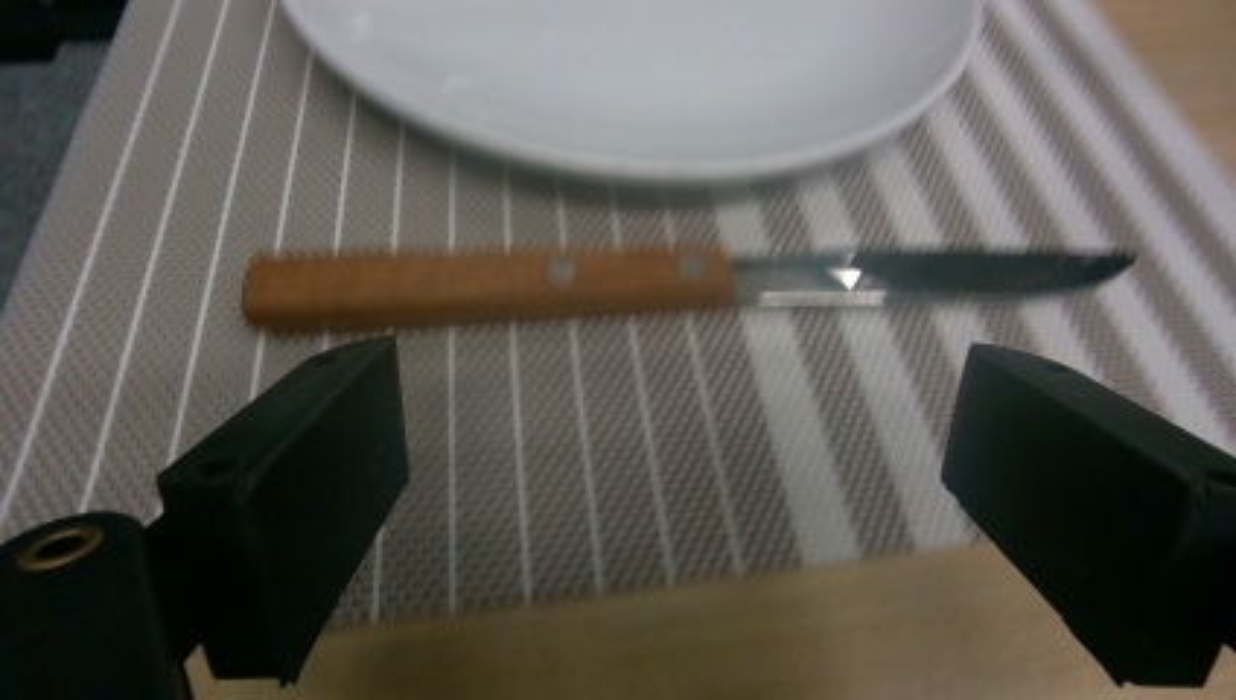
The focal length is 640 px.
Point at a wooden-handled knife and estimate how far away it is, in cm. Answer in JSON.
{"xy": [584, 284], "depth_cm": 13.1}
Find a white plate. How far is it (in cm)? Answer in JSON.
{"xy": [642, 71], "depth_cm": 17.8}
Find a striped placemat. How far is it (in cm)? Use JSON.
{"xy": [613, 450], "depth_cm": 12.6}
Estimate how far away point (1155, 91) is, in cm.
19.4
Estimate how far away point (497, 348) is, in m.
0.134
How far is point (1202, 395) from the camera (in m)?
0.142
